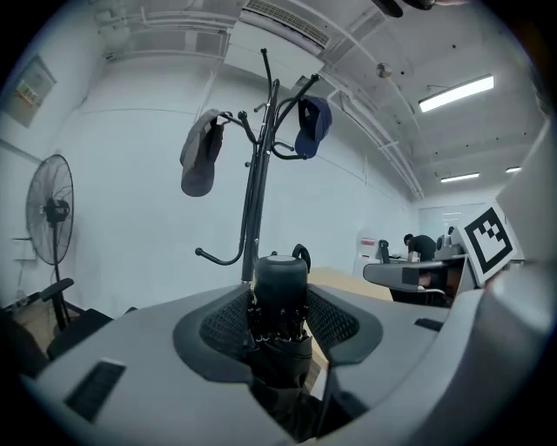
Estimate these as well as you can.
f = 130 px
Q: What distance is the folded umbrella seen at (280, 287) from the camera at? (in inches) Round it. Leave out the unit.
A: 4
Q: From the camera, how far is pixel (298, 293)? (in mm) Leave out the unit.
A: 96
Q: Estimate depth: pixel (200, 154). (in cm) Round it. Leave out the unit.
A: 37
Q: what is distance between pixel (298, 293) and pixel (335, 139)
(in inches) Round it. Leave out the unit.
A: 107
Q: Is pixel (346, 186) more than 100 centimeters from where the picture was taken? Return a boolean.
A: True
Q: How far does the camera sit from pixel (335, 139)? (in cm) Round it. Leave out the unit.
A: 207
